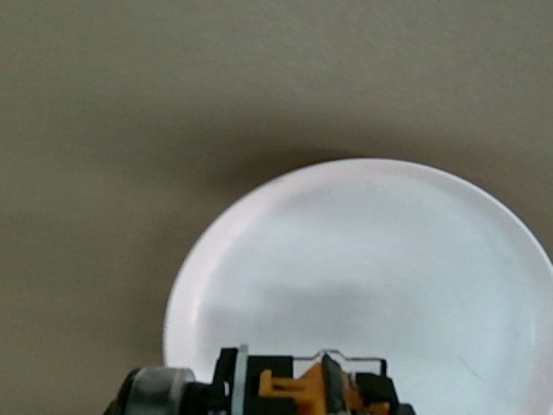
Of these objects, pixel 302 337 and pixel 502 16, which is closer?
pixel 502 16

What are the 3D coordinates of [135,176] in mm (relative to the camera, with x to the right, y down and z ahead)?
(-65, -14, 264)

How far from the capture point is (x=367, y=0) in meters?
0.237

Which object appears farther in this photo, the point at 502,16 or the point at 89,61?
the point at 89,61

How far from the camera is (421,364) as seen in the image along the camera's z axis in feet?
0.882

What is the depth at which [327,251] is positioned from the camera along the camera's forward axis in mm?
261

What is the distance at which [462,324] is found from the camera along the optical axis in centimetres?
26.3

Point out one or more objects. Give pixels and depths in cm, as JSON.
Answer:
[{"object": "plate", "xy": [417, 279], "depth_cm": 26.0}]

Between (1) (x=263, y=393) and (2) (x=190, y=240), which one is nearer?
(1) (x=263, y=393)

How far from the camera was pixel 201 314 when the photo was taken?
0.267 metres

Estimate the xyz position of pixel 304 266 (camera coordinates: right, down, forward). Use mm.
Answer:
(13, 28, 263)

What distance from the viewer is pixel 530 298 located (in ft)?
0.822

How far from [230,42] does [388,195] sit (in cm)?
9.6

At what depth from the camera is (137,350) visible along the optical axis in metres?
0.284

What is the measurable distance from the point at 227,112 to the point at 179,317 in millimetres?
95

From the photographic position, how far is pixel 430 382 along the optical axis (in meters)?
0.270

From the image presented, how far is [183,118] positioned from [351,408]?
16.5 cm

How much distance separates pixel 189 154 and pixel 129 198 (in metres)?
0.036
